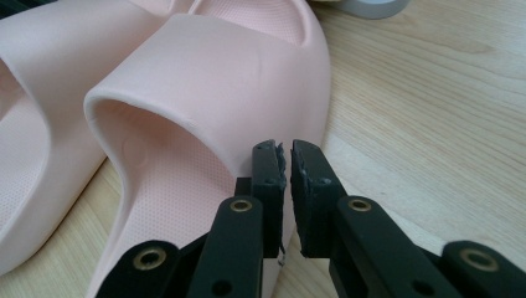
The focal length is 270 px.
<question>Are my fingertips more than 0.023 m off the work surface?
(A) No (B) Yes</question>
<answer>B</answer>
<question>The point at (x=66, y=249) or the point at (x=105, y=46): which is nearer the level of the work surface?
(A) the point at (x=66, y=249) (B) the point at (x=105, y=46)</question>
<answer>A</answer>
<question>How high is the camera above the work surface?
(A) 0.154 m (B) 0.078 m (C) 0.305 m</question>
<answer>A</answer>
